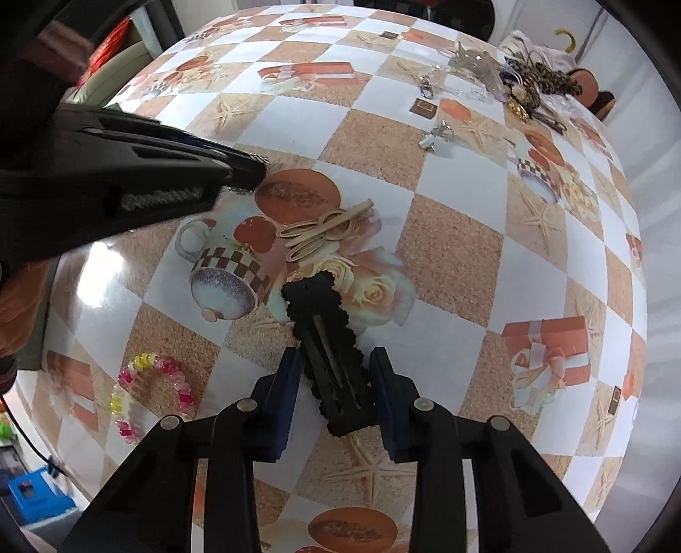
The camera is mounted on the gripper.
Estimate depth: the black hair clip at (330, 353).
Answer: 12.1 cm
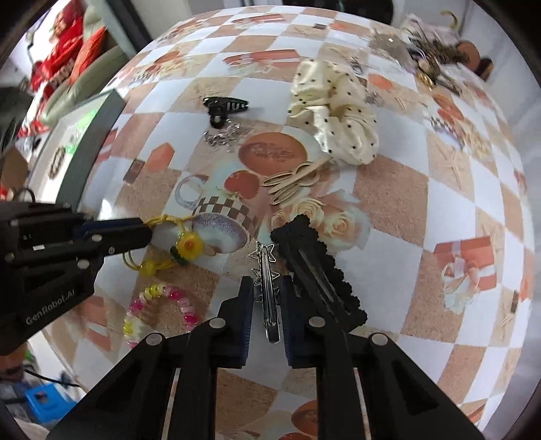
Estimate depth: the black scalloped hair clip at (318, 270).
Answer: 12.0 cm
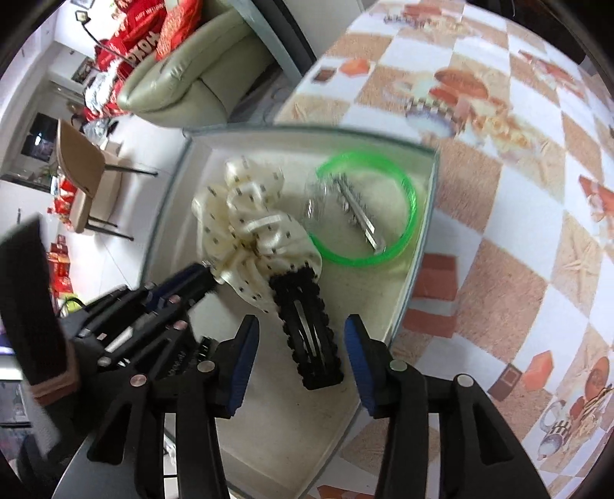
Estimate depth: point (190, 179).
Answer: 20.4 cm
